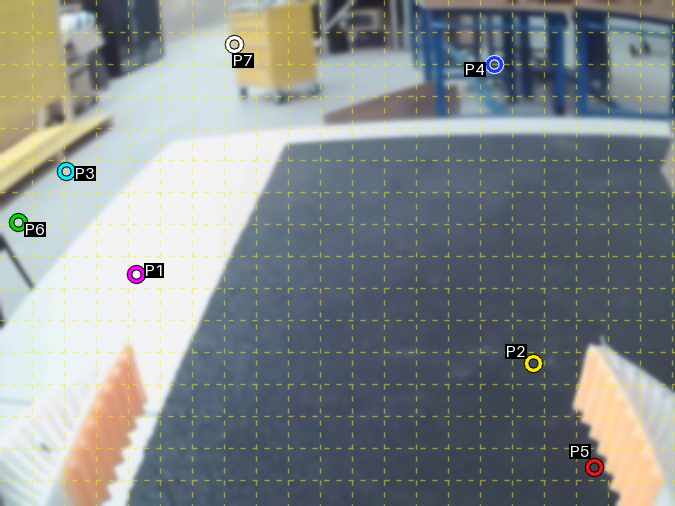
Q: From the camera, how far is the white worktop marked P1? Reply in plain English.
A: The white worktop marked P1 has a depth from the camera of 0.61 m.
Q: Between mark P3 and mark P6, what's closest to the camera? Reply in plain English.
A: Checking mark P3 against mark P6, the one with less depth is mark P6.
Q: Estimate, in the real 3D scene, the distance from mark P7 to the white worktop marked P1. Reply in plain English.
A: The white worktop marked P1 lies at a distance from mark P7 of about 5.01 m.
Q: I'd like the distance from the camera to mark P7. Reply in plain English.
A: Mark P7 appears at a camera distance of 5.06 m.
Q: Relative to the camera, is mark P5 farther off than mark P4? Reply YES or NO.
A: NO
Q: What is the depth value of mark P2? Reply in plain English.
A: The distance between the camera and mark P2 comes out to 0.41 m.
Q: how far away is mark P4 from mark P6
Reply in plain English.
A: Mark P6 and mark P4 are 3.81 m apart.
